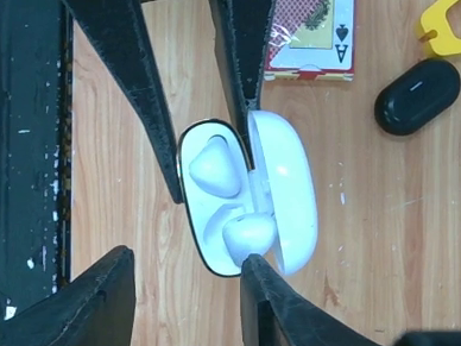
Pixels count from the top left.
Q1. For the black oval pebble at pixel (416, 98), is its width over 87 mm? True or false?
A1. false

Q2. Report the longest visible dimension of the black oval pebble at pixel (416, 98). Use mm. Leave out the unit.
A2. 66

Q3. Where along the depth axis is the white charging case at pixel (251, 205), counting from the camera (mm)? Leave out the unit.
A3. 162

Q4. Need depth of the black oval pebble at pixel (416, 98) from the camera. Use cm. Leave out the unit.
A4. 36.4

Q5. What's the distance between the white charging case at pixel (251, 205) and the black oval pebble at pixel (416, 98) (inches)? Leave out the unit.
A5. 10.0

